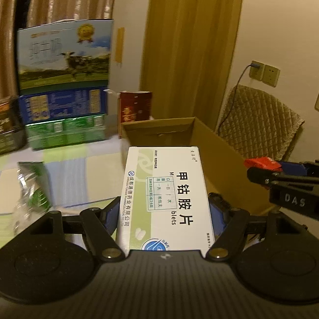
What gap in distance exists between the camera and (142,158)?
0.539 feet

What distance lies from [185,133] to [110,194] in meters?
0.259

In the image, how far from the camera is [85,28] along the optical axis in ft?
1.149

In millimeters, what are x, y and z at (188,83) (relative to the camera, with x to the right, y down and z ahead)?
(137, -360, 804)

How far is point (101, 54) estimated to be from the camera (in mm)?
413

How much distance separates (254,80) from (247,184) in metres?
0.637

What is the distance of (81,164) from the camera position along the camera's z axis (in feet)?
1.554

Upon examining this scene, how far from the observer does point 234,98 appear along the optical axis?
0.802 metres

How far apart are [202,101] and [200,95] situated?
3.4 centimetres

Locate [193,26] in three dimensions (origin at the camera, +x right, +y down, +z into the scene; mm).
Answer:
(140, -576, 631)

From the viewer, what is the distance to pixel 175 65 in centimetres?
72.3

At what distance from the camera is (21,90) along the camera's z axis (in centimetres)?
37.8

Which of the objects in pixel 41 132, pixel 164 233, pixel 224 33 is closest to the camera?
pixel 164 233

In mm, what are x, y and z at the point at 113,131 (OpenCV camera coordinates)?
(-162, -100, 633)

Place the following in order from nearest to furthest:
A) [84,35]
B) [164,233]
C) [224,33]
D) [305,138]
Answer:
[164,233] → [84,35] → [305,138] → [224,33]

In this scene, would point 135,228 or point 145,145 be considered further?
point 145,145

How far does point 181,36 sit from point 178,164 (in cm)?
72.0

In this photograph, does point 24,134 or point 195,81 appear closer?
point 24,134

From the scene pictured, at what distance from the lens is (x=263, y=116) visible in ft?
2.234

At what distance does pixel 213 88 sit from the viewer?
0.883 metres

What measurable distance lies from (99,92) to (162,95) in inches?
14.73

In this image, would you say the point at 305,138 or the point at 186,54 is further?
the point at 186,54

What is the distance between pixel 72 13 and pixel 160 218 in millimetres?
1545
